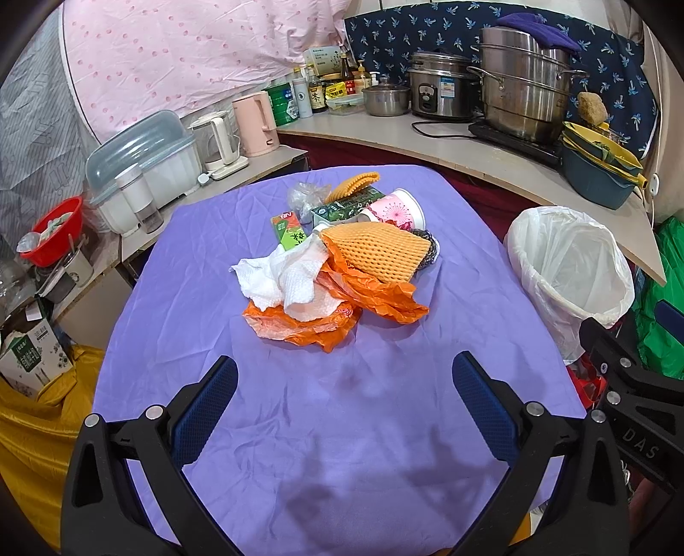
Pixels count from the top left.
### Which one is farther, camera-wise: the purple cloth at (x=342, y=428) or the surface at (x=186, y=118)?
The surface at (x=186, y=118).

### Identify whichever of the surface at (x=537, y=363) and the dish rack at (x=141, y=167) lies farther from the camera.
The dish rack at (x=141, y=167).

### I'd like the distance from the camera to the surface at (x=306, y=486). No need to be exact.
Roughly 183 mm.

### Which of the surface at (x=327, y=149) and the surface at (x=210, y=263) is at the greater distance from the camera?
The surface at (x=327, y=149).

### From this vantage point, how far off is the surface at (x=221, y=260)? No need to be exact.
Roughly 418 mm.

### Given 130 mm, is the surface at (x=384, y=380) nearer the camera than that?
No.

### Distance of the dish rack at (x=141, y=167) relative to the purple cloth at (x=342, y=428)? No need to be exact.
Roughly 821 mm.

### I'm wondering how far the surface at (x=537, y=363) is from the surface at (x=384, y=380). No need to be exact.
Roughly 184 mm.

